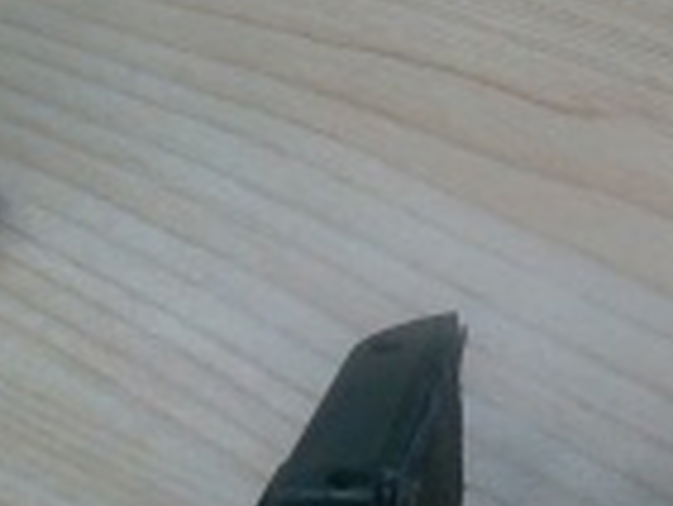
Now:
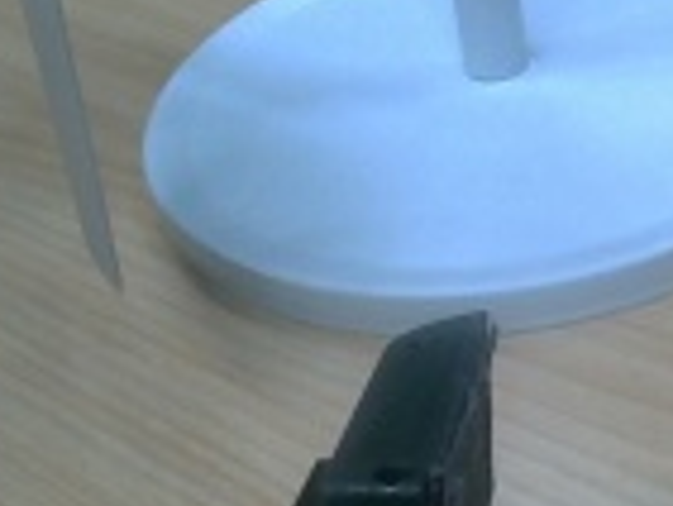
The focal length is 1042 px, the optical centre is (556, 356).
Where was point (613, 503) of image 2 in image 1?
[108, 103]
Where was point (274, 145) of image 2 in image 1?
out of view
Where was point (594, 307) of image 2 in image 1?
out of view
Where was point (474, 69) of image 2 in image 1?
out of view
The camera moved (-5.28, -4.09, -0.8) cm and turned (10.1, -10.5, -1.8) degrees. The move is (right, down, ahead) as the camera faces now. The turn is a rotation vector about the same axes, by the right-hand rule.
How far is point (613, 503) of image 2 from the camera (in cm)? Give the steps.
Same point in image 1: (108, 103)
Lens distortion: small
Corrected for the turn = (108, 103) rotated by (-10.1, 10.5, 1.8) degrees = (333, 291)
Disparity in x = 333 - 613 = -280 px
Pixels from centre = 333 - 556 = -223 px
Depth = (focal length * move right - pixels from centre * move ahead) / disparity = (1042 * (-5.28) - (-223) * (-0.8)) / (-280) = (-5501.76 - 178.4) / (-280) = -5680.16 / (-280) = 20.3 cm
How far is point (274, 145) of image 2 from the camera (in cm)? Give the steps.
Same point in image 1: out of view, so can't triangulate
Depth ≈ 29.2 cm
